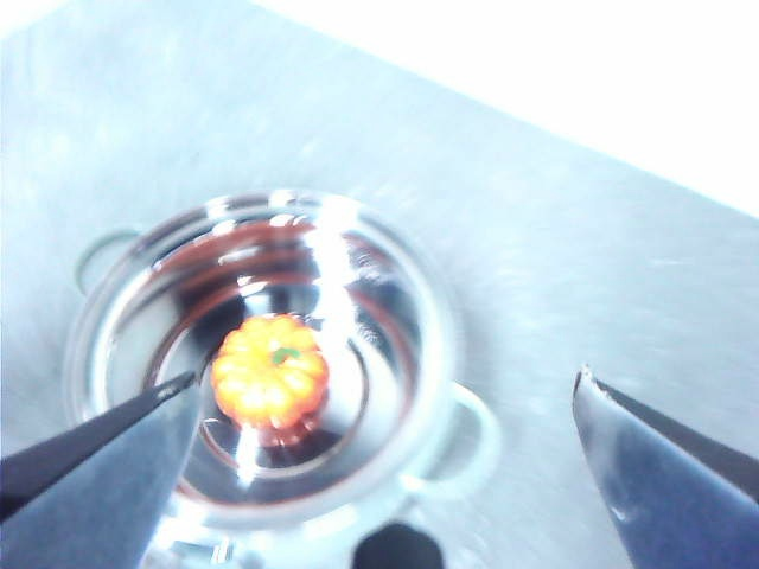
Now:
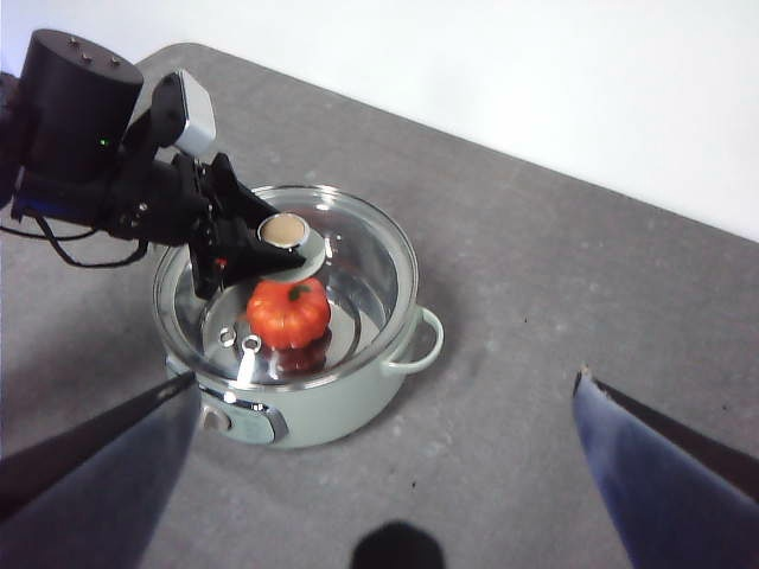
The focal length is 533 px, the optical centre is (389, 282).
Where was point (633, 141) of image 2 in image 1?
[729, 130]
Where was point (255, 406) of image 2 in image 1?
[214, 550]
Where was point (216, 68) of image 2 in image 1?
out of view
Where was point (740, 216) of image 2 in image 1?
out of view
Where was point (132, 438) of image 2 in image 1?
on the gripper
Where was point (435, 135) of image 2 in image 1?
[467, 105]
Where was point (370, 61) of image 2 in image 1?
out of view
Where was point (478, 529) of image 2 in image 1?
out of view
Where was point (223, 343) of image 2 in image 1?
hidden
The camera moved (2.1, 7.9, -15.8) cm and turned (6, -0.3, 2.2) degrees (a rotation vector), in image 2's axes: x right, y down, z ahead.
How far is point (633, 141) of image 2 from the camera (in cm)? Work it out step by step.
Match in image 1: (729, 130)
Lens distortion: small
Without the rotation = (729, 130) rotated by (-6, 0.3, -2.2) degrees = (719, 176)
Shift in x = 719 - 633 = 86 px
Pixels from centre = 719 - 389 = 330 px
Depth = (focal length * move right - pixels from centre * move ahead) / shift = (533 * 2.1 - 330 * (-15.8)) / 86 = (1119.3 - (-5214)) / 86 = 6333.3 / 86 = 73.6 cm
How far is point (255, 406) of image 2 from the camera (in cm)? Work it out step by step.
Match in image 1: (214, 550)
Lens distortion: small
Without the rotation = (214, 550) rotated by (-6, 0.3, -2.2) degrees = (218, 631)
Shift in y = 631 - 406 = 225 px
Pixels from centre = 631 - 282 = 349 px
Depth = (focal length * move down - pixels from centre * move ahead) / shift = (533 * 7.9 - 349 * (-15.8)) / 225 = (4210.7 - (-5514.2)) / 225 = 9724.9 / 225 = 43.2 cm
